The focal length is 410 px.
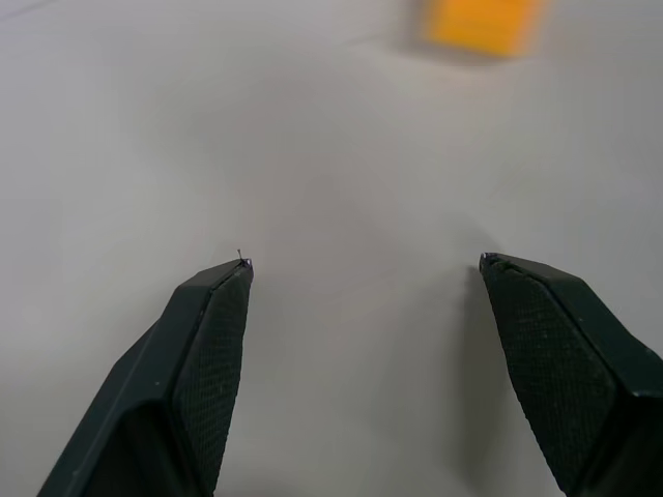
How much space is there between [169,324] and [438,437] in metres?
0.060

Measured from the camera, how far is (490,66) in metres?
0.127

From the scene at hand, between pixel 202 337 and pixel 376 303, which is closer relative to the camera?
pixel 202 337

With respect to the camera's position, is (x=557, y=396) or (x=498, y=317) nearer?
(x=557, y=396)

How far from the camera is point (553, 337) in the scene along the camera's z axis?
69mm

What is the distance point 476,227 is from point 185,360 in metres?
0.079

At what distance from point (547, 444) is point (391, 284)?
0.048m

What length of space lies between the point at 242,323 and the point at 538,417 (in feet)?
0.204

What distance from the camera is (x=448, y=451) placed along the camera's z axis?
8.6 cm

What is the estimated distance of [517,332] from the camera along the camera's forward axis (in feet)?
0.268

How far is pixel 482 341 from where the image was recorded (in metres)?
0.096

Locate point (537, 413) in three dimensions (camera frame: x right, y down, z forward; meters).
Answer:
(0.037, 0.030, 0.074)

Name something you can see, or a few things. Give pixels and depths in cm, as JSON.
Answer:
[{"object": "yellow-orange cube", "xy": [483, 23], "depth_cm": 12.0}]

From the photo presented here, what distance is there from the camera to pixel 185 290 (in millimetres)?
76

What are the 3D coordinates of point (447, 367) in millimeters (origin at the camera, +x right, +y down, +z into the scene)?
(27, 27, 94)

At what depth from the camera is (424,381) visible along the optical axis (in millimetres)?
93

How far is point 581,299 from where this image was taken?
69mm

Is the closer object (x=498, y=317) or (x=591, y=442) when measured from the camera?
(x=591, y=442)
